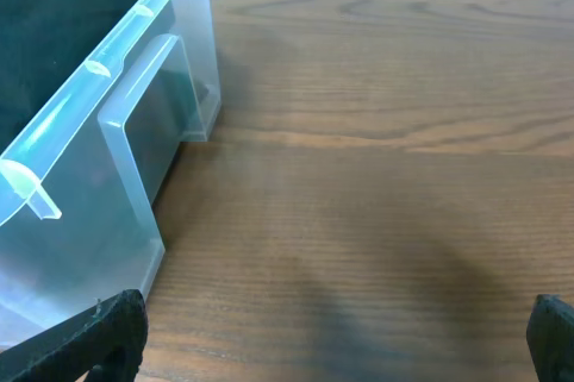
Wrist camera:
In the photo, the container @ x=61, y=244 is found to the left of the gripper.
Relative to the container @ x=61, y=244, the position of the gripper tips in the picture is lower.
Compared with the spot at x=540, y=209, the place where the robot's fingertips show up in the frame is lower.
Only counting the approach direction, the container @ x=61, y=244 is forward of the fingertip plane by 0.058 metres.
